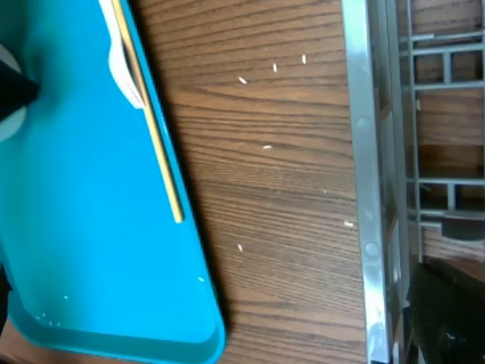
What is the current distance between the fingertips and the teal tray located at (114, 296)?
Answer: roughly 0.358 metres
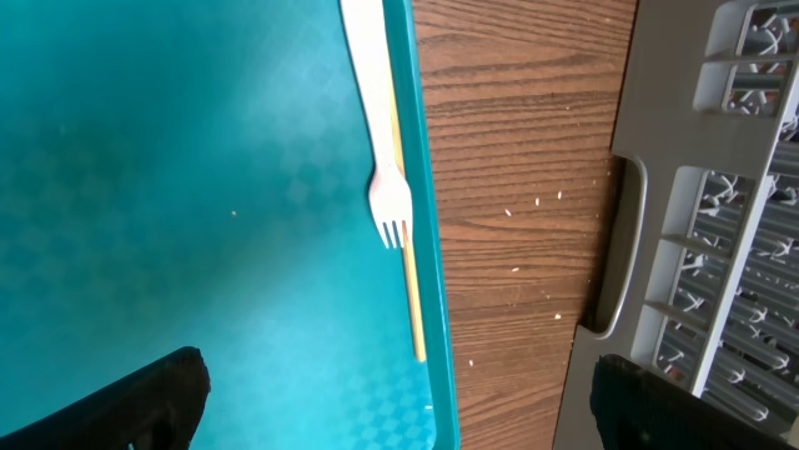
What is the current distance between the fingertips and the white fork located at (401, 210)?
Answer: roughly 0.162 metres
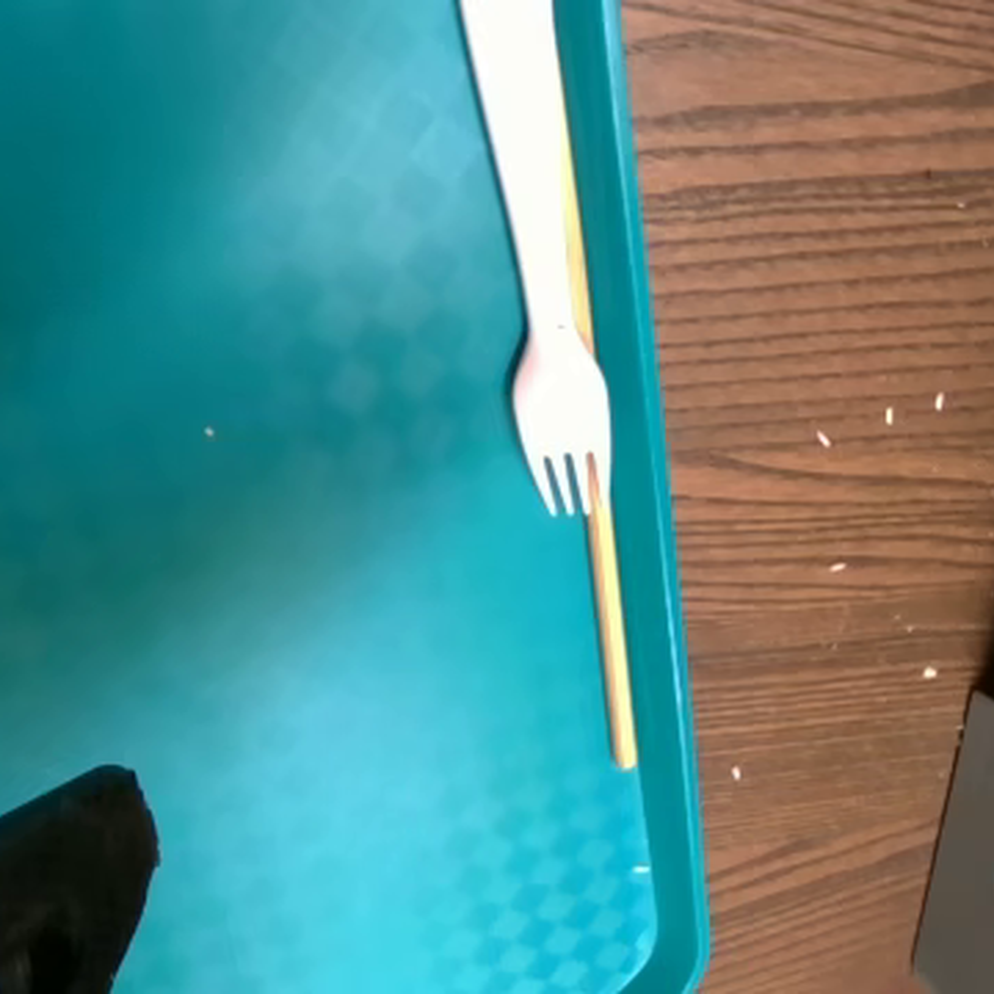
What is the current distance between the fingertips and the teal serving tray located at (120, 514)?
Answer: roughly 0.180 metres
